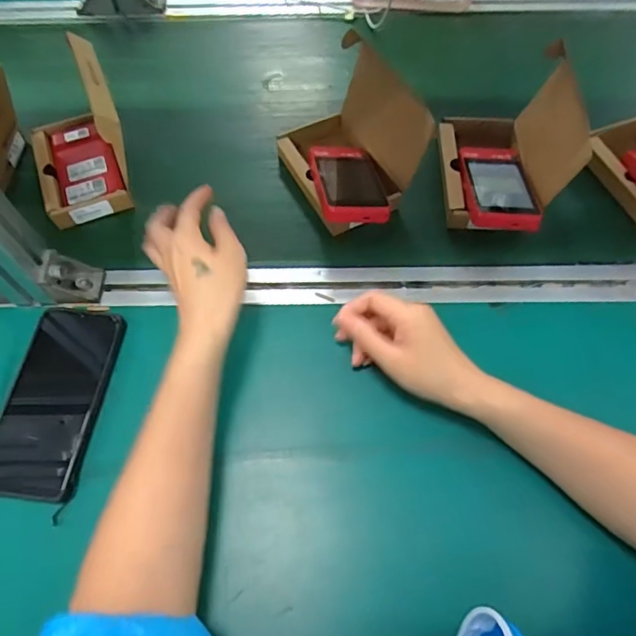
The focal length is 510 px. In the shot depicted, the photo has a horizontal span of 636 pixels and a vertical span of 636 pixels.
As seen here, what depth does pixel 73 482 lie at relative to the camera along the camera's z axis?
396 millimetres

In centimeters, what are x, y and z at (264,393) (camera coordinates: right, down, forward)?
(-4.6, 6.5, 43.5)

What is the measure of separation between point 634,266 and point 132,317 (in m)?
0.494

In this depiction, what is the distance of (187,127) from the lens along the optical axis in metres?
0.731

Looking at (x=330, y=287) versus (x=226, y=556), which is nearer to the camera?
(x=226, y=556)

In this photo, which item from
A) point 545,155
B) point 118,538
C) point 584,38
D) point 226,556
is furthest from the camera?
point 584,38

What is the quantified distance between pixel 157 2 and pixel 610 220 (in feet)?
2.157

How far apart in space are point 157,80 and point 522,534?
71.5cm

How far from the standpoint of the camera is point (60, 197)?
20.79 inches

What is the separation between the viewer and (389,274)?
0.502 m

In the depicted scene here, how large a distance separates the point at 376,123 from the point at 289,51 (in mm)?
255

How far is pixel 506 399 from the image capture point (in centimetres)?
39.2

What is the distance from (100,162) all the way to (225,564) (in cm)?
43.1

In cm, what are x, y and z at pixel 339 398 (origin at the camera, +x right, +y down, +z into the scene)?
(1.9, 6.9, 43.9)

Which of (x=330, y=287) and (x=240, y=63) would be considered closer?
(x=330, y=287)

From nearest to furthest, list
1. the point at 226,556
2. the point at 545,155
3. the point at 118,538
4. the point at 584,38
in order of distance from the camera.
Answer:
1. the point at 118,538
2. the point at 226,556
3. the point at 545,155
4. the point at 584,38

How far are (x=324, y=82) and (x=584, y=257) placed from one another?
14.83 inches

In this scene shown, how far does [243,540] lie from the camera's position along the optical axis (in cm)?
38.9

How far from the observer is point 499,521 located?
0.402 meters

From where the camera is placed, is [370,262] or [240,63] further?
[240,63]

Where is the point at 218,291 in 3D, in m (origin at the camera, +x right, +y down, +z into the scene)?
(-0.075, -0.020, 0.384)

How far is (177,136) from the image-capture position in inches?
28.84

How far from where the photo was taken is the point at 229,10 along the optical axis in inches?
28.61
